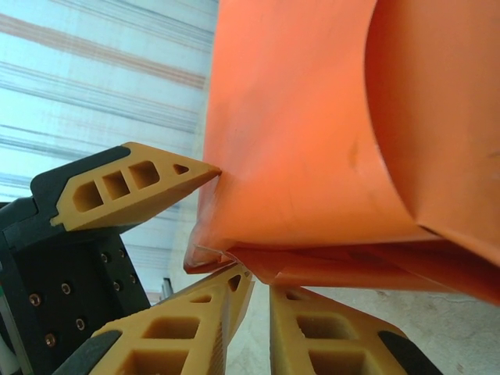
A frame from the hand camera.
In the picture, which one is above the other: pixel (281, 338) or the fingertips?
the fingertips
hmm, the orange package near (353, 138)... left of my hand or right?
right
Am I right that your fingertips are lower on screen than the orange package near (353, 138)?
yes
